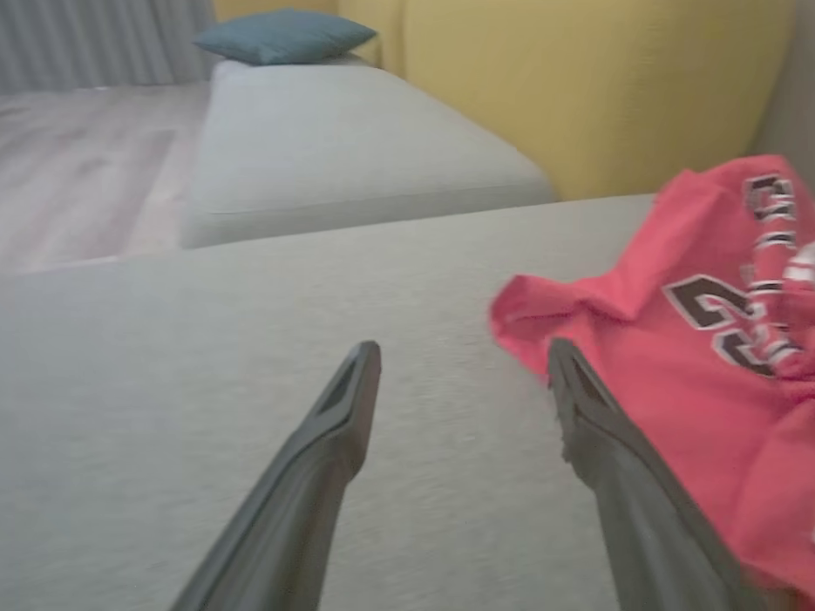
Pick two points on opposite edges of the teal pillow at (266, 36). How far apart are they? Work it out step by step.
Real span ≈ 64.0 cm
Edge pixels: (193, 40), (374, 32)
Span in the image = √((374 - 193)² + (40 - 32)²) = 181 px
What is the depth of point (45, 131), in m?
1.901
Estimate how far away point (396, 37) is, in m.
1.454
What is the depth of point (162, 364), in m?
0.246
